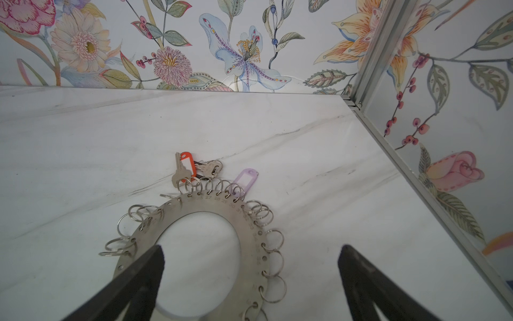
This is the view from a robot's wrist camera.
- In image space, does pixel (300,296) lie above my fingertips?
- No.
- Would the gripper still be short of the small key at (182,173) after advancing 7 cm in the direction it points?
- Yes.
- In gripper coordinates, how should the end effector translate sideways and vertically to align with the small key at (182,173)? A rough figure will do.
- Left by 9 cm / down by 5 cm.
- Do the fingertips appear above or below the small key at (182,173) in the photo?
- Below.
